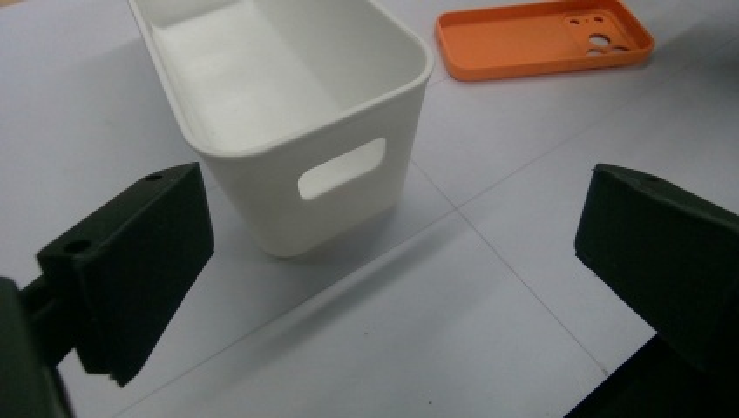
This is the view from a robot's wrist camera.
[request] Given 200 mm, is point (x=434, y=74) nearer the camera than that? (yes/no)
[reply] no
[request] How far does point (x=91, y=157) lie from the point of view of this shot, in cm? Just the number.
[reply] 24.6
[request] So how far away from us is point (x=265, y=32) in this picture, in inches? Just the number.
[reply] 12.2
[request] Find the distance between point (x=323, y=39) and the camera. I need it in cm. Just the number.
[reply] 23.8
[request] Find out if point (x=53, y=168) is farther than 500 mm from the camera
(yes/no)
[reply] no
